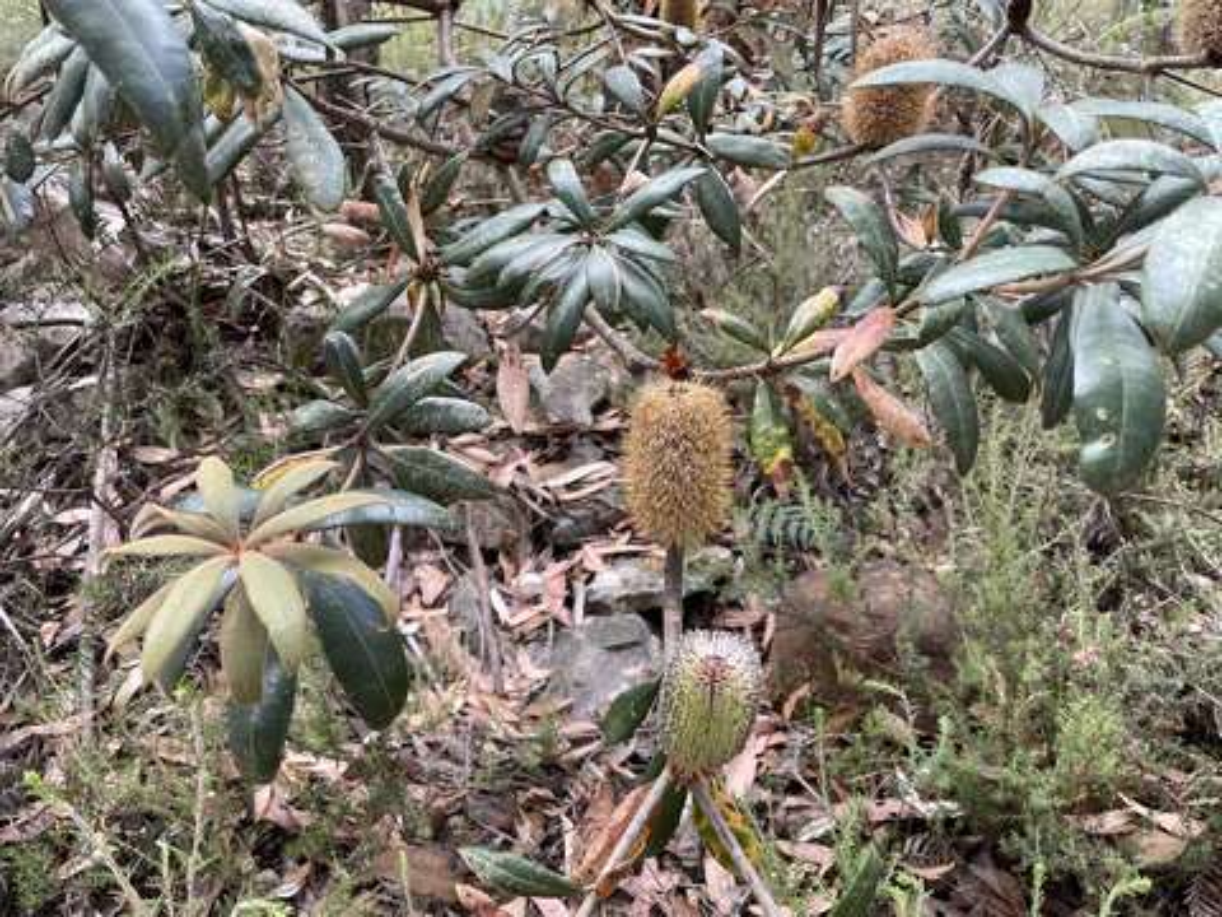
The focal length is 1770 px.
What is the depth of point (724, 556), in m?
1.841
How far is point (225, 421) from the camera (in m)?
1.978
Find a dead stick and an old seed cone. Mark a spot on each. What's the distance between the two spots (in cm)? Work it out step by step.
Dead stick: at (484, 607), depth: about 166.8 cm
Old seed cone: at (678, 462), depth: about 125.8 cm
Gap in the image plane: about 21.6 cm
Depth gap = 166.8 - 125.8 = 41.0 cm
Distance = sqrt(gap in the image plane^2 + depth gap^2) = sqrt(21.6^2 + 41.0^2) = 46.3 cm
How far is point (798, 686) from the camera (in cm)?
172.7
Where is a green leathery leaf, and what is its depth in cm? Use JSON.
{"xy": [1113, 390], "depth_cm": 103.7}
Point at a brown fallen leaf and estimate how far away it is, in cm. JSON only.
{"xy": [512, 388], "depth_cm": 151.1}
